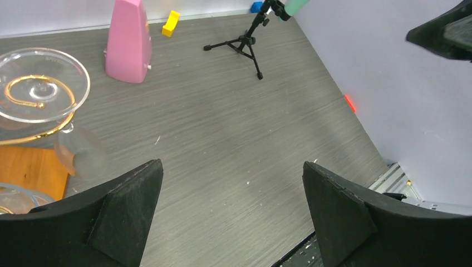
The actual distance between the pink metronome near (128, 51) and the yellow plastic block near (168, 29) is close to 19.8 centimeters.
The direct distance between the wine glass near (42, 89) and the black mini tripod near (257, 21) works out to 55.9 centimeters.
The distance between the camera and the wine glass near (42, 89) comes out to 19.4 centimeters.
